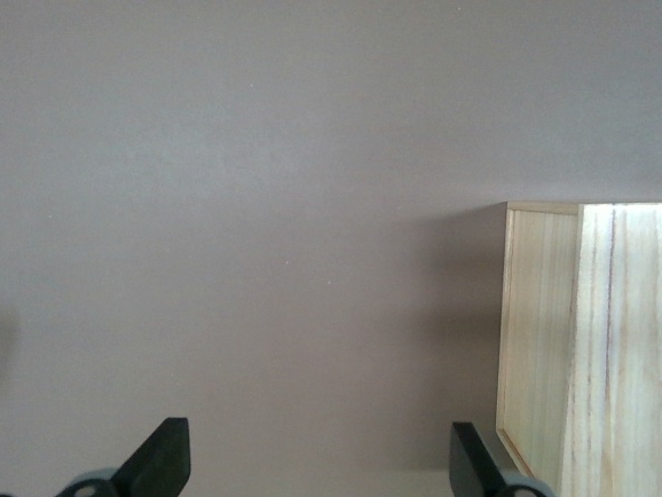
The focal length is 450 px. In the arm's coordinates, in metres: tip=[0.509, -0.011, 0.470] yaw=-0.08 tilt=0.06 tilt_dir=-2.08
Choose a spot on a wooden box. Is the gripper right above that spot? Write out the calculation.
Wooden box: pixel (605, 394)
Spot straight below the gripper: (349, 276)
Error right in the image ≈ 0.258 m
Error up in the image ≈ -0.094 m
Image right, in the arm's axes = (cos(yaw), sin(yaw)) = (cos(-0.08), sin(-0.08)) = (0.997, -0.080)
Image up, in the arm's axes = (-sin(yaw), cos(yaw)) = (0.080, 0.997)
Move = error right · image right + error up · image up = 0.258 · (0.997, -0.080) + (-0.094) · (0.080, 0.997) = (0.250, -0.114) m
Target = tip + move = (0.509, -0.011) + (0.250, -0.114) = (0.759, -0.125) m
Length of the move = √(0.250² + (-0.114)²) = 0.275 m
Lined up (within 0.02 m)? 0.275 ≥ 0.02, so no
